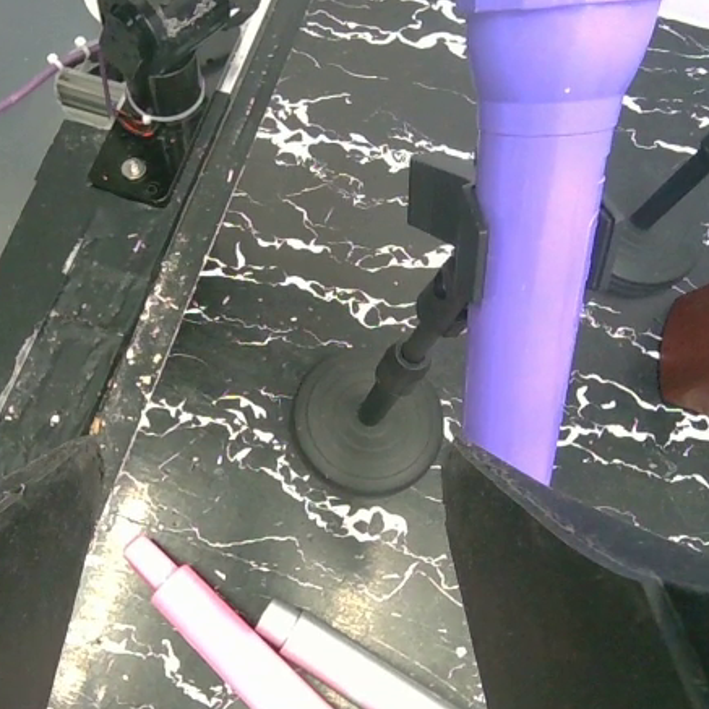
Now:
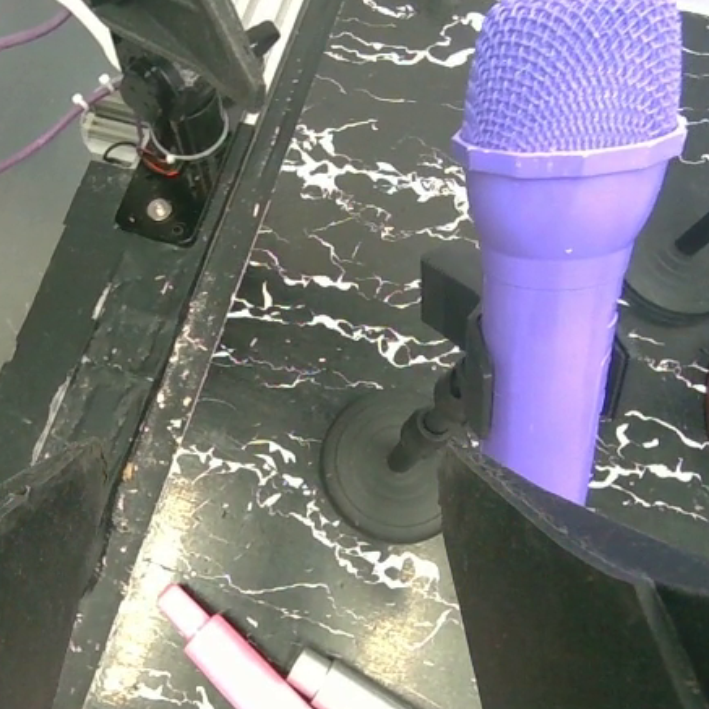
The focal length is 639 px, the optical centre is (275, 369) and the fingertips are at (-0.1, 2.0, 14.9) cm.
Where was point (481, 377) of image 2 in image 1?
[474, 237]
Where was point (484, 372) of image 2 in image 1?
[479, 231]
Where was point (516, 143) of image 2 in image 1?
out of view
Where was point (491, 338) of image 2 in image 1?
[485, 197]
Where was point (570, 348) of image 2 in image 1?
[562, 199]
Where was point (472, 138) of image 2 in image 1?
out of view
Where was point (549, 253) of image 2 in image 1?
[548, 95]
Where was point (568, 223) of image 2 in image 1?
[569, 59]
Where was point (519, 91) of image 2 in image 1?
out of view
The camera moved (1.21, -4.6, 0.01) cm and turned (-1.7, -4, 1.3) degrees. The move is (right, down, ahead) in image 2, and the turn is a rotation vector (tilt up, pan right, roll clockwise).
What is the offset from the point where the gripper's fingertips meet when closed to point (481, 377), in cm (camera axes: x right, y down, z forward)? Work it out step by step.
Same point in image 1: (474, 237)
Lens distortion: small
Without the rotation = (474, 237) rotated by (1.7, 4, -1.3) degrees = (522, 208)
Disparity in y = 208 - 377 = -169 px
Pixels from centre = 208 - 369 = -161 px
Depth = (focal length × move down - pixels from centre × move ahead) / disparity = (639 × (-4.6) - (-161) × 0.01) / (-169) = (-2939.4 - (-1.61)) / (-169) = -2937.79 / (-169) = 17.4 cm
Right of the camera = (x - centre x) × depth / focal length = (481 - 275) × 17.4 / 639 = 5.6 cm
Down from the camera = (y - centre y) × depth / focal length = (377 - 369) × 17.4 / 639 = 0.2 cm
Offset = (right, down, depth) - fingertips = (5.6, 0.2, 17.4) - (-0.1, 2.0, 14.9) = (5.7, -1.8, 2.5) cm
Between the fingers? no
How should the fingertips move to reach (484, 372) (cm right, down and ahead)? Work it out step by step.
Same point in image 1: (479, 231)
Lens distortion: small
Without the rotation = (479, 231) rotated by (1.7, 4, -1.3) degrees = (527, 202)
Disparity in y = 202 - 372 = -170 px
Pixels from centre = 202 - 369 = -167 px
Depth = (focal length × move down - pixels from centre × move ahead) / disparity = (639 × (-4.6) - (-167) × 0.01) / (-170) = (-2939.4 - (-1.67)) / (-170) = -2937.73 / (-170) = 17.3 cm
Right of the camera = (x - centre x) × depth / focal length = (484 - 275) × 17.3 / 639 = 5.7 cm
Down from the camera = (y - centre y) × depth / focal length = (372 - 369) × 17.3 / 639 = 0.1 cm
Offset = (right, down, depth) - fingertips = (5.7, 0.1, 17.3) - (-0.1, 2.0, 14.9) = (5.8, -1.9, 2.4) cm
Between the fingers? no
